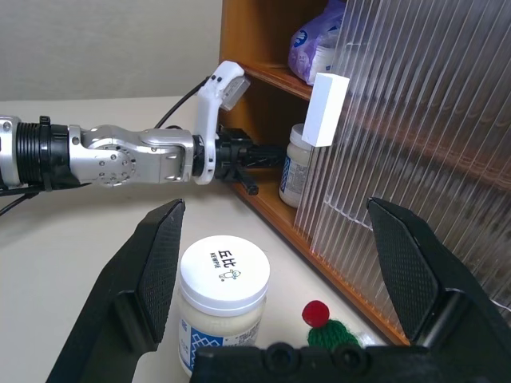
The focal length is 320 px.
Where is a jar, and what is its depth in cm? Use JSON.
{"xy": [224, 270], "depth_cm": 18.2}
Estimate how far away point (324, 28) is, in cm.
30.8
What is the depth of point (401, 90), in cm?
20.6
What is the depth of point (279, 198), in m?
0.388
